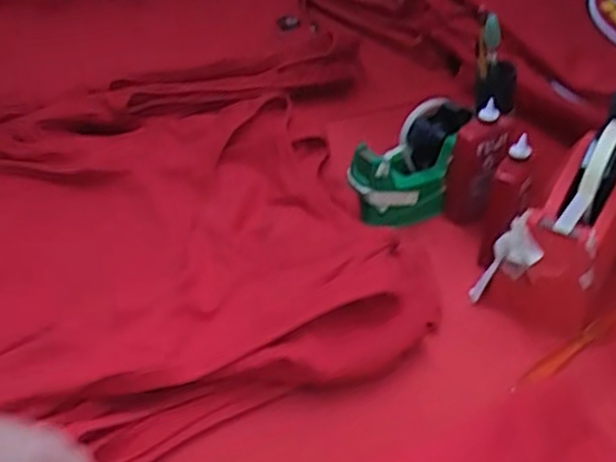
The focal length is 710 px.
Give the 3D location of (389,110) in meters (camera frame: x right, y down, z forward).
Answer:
(0.101, -0.150, 0.878)

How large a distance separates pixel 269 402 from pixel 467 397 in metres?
0.14

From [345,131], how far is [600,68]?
277 millimetres

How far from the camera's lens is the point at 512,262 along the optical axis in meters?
0.56

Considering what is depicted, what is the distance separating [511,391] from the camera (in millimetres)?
516

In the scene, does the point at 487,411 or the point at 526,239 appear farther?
the point at 526,239

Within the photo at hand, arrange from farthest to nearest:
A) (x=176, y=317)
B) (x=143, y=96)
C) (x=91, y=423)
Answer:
(x=143, y=96) → (x=176, y=317) → (x=91, y=423)

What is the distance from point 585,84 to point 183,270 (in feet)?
1.53

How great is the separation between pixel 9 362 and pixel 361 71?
572 mm

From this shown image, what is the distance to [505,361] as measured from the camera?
21.35 inches

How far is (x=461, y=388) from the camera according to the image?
517mm

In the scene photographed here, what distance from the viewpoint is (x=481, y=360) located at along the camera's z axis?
543mm

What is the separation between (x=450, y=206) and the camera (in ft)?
2.26

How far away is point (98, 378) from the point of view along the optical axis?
0.47m

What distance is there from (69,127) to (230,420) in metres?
0.41

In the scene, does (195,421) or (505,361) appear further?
(505,361)

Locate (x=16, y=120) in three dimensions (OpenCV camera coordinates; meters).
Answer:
(-0.323, -0.123, 0.775)

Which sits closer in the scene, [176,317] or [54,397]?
[54,397]

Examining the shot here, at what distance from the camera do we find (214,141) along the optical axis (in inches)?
28.87

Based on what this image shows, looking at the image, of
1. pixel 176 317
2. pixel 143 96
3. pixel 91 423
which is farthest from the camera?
pixel 143 96

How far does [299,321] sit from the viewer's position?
1.679 feet

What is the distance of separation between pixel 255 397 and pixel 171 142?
332mm

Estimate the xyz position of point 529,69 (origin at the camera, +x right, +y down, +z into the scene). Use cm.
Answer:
(25.2, -18.4, 81.1)
